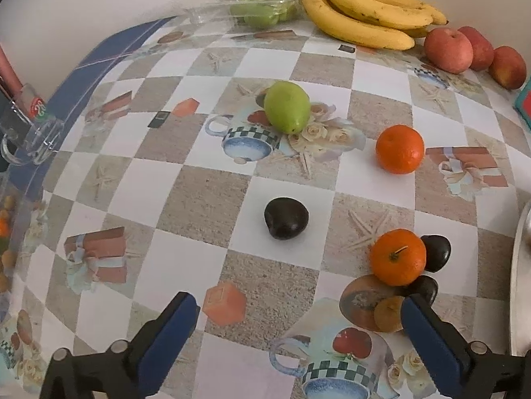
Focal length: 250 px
The real-world width of the dark fruit at pixel (286, 215) is close to 2.8 centimetres.
The Euclidean distance from the dark fruit at pixel (286, 215) to the green fruit at pixel (286, 103) measures 9.2 centimetres.
In this image, the depth of the dark fruit at pixel (286, 215) is roughly 15.7 centimetres.
Along the camera's viewing axis, the small brown round fruit at pixel (387, 311) is 13.7 centimetres out.
